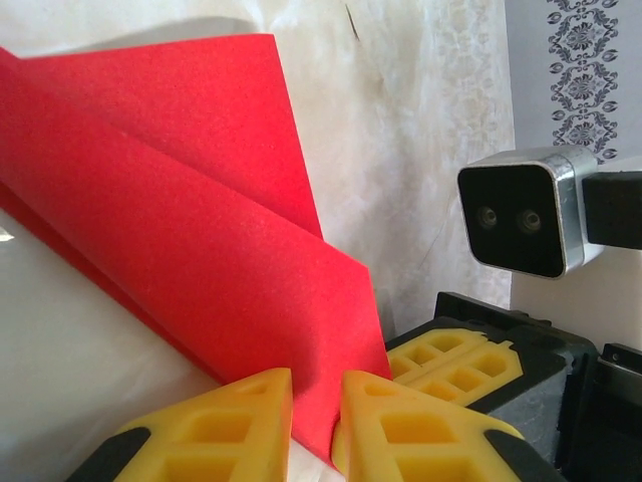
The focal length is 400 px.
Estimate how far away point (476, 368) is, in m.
0.11
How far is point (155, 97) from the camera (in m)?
0.08
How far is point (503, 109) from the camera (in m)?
0.42
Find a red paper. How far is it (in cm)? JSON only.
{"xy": [191, 236], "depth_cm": 7.9}
